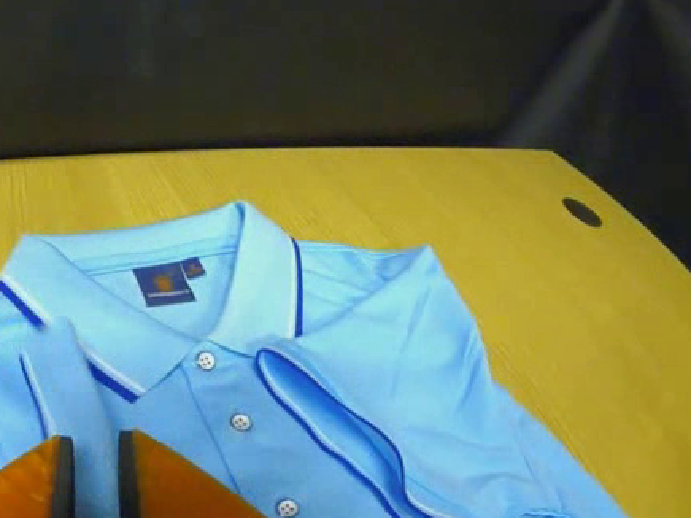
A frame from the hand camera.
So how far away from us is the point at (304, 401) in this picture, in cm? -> It's about 20.8 centimetres away.
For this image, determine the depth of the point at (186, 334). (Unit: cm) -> The point at (186, 334) sits about 21.8 centimetres away.
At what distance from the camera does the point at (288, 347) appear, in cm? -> Around 22.3 centimetres.
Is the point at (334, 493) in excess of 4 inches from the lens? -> yes
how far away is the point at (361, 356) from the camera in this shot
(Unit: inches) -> I'd say 9.6 inches.
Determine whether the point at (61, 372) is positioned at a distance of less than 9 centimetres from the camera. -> no
